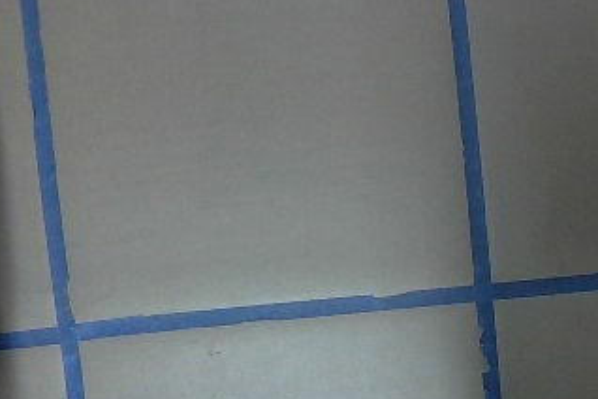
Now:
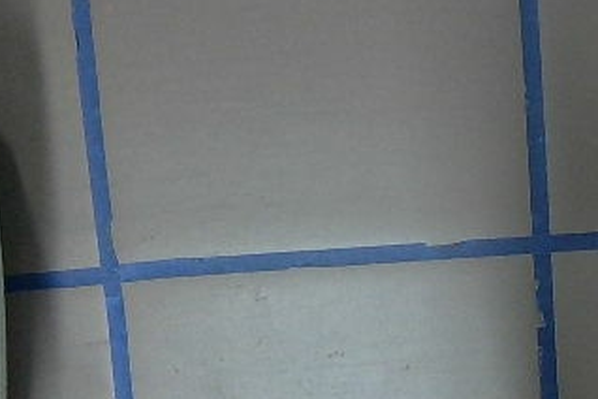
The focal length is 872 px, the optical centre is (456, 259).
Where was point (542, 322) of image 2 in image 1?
[487, 367]
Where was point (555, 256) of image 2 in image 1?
[497, 304]
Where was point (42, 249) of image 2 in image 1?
out of view
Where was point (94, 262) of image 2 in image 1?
[51, 322]
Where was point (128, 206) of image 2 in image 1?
[85, 267]
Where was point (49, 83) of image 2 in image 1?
[7, 152]
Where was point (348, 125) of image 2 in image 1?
[297, 184]
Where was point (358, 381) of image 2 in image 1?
out of view
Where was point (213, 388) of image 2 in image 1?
out of view
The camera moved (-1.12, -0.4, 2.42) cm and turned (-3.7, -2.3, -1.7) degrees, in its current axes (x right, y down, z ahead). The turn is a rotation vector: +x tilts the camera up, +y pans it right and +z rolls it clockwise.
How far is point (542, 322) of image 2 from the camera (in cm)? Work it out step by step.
In image 1: (487, 367)
Lens distortion: small
With the camera's turn undone = (487, 367) rotated by (3.7, 2.3, 1.7) degrees = (519, 312)
Shift in x = 519 - 542 = -23 px
Pixels from centre = 519 - 456 = 63 px
Depth = (focal length * move right - pixels from centre * move ahead) / shift = (872 * (-1.12) - 63 * 2.42) / (-23) = (-976.64 - 152.46) / (-23) = -1129.1 / (-23) = 49.1 cm
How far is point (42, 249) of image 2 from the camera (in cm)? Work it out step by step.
In image 1: out of view, so can't triangulate
Depth by eye: about 48.7 cm
